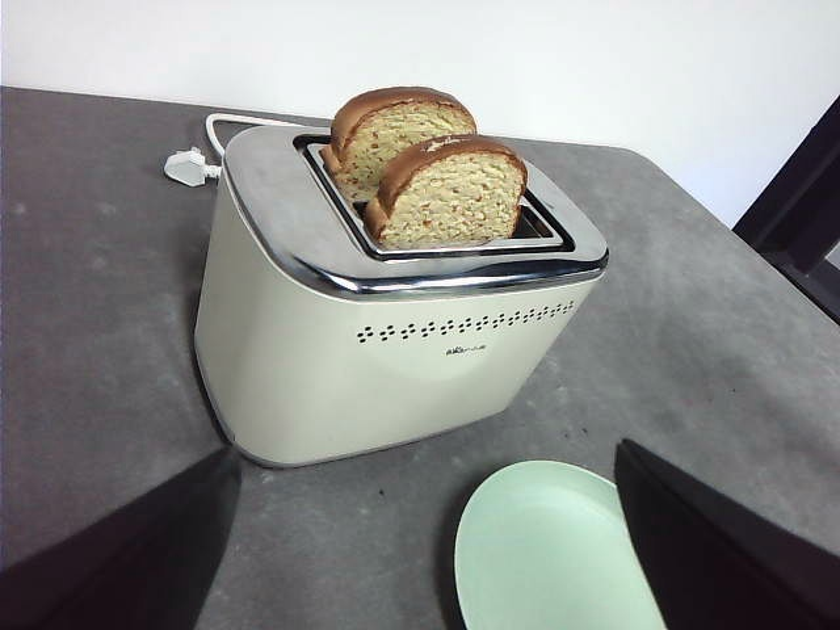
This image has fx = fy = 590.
if the hand moves 39 centimeters straight ahead, does it still fall short of the toaster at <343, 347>
A) No
B) Yes
=> A
For the next grasp on the plate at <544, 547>, shift left or shift right?
A) right
B) left
=> A
Estimate the camera's range to the bread at <383, 121>.
A) 36 centimeters
B) 22 centimeters
C) 13 centimeters
=> A
For the toaster, what's the left/right correction for the gripper?
A) right: 5 centimeters
B) left: 5 centimeters
=> B
Where is the bread at <383, 121> left-right relative to the gripper fingers, and how far?
A) right: 3 centimeters
B) left: 3 centimeters
=> B
How far does the hand have to reach forward to get level with the plate?
A) 53 centimeters
B) 24 centimeters
C) 115 centimeters
=> B
